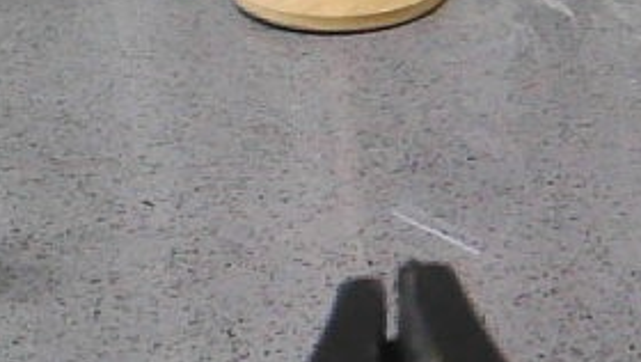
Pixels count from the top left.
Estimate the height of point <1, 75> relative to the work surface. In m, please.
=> It's 0.000 meters up.
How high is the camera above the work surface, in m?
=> The camera is at 0.234 meters.
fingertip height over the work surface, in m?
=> The tips are 0.157 meters up.
